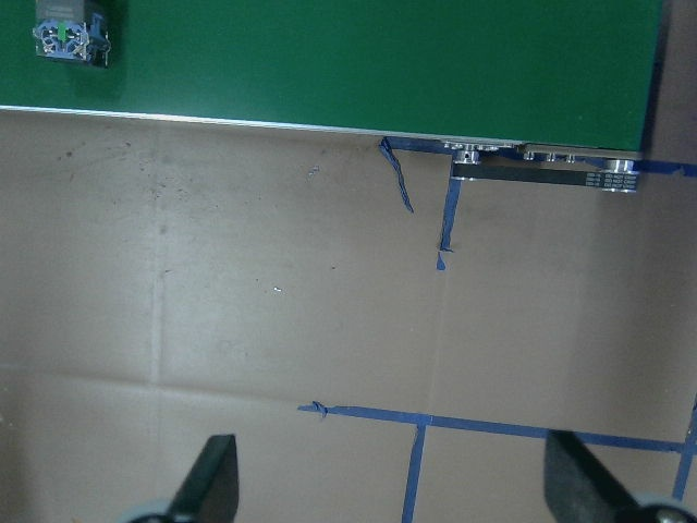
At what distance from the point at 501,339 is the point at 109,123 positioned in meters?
0.38

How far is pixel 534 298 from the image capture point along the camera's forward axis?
0.43 m

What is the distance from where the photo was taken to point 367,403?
459 mm

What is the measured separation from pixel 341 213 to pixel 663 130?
26.7cm

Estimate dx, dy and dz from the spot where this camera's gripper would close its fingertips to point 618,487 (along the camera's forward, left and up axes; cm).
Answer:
(-4.7, -4.8, 0.7)

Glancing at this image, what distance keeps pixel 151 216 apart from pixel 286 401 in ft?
0.67

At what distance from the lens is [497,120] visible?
341 millimetres

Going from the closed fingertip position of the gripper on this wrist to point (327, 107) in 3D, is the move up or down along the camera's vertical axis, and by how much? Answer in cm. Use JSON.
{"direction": "up", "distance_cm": 16.3}

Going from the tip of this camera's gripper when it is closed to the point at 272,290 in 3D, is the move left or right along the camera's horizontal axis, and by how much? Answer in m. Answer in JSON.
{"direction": "left", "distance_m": 0.080}

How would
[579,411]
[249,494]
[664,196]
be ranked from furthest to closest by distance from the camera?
1. [249,494]
2. [579,411]
3. [664,196]

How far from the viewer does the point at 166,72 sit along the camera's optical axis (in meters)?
0.35

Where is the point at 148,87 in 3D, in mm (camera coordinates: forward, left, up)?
(351, 140, 121)

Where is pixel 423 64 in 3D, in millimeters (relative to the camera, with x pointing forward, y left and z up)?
(339, -48, 132)

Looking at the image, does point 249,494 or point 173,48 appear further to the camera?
point 249,494

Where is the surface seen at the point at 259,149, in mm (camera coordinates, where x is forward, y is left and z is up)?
(425, 76, 94)

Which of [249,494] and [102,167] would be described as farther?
[249,494]

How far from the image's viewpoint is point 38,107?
358 millimetres

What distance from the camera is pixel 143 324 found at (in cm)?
45.8

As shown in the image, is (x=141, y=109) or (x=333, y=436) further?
(x=333, y=436)

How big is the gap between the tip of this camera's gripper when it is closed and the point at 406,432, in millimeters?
319

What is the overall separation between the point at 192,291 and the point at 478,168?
265mm

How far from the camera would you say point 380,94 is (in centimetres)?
34.3

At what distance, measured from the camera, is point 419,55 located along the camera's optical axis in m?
0.34

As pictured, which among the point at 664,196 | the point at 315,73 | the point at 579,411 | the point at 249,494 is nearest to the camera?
the point at 315,73

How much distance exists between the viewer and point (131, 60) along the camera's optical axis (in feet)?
1.15

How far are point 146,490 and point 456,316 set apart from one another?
1.117 feet

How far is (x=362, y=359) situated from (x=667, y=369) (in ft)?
0.87
